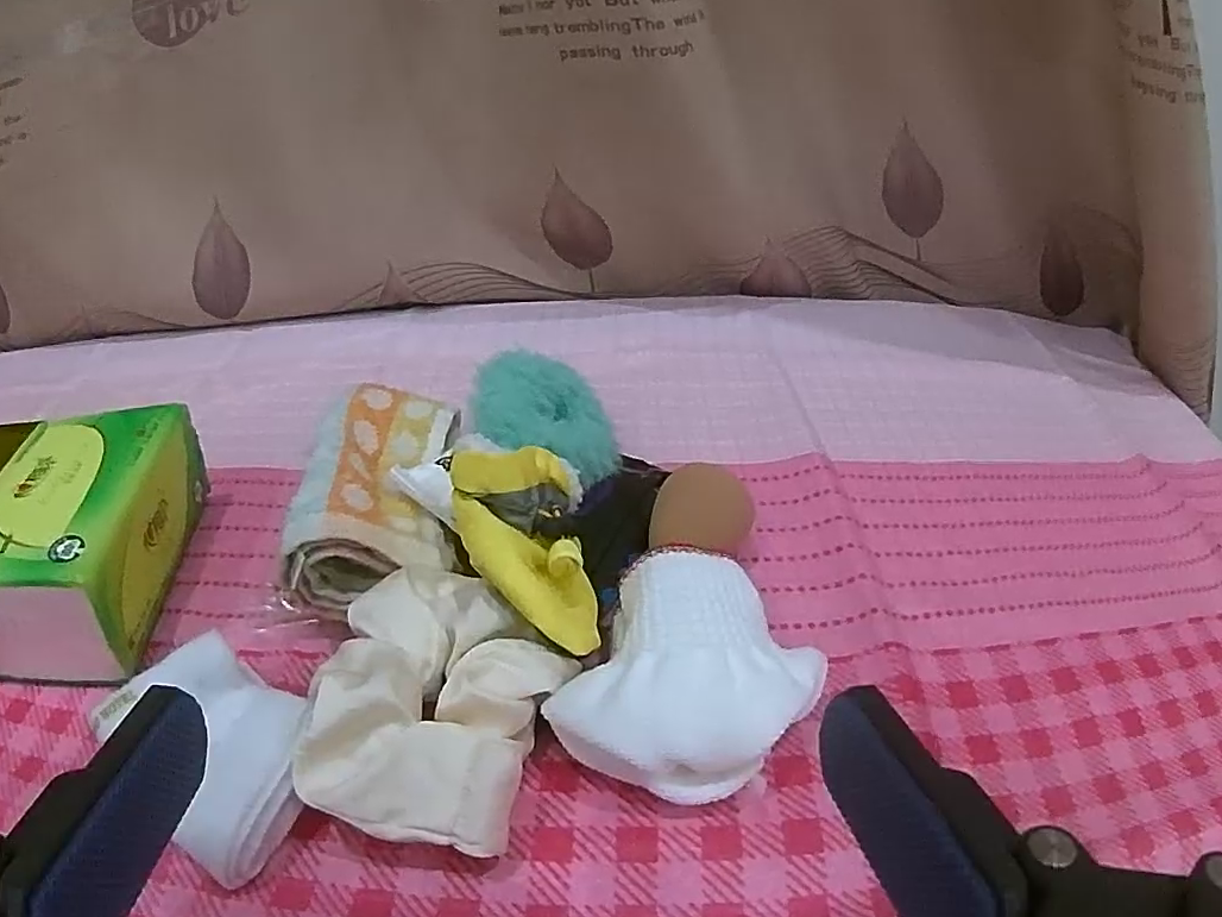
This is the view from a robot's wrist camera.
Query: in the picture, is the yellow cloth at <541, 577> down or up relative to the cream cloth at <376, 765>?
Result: up
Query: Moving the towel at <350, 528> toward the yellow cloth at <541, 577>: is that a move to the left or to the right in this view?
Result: right
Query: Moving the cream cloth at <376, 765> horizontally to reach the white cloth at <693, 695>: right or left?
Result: right
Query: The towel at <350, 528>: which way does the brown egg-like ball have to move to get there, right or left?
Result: left
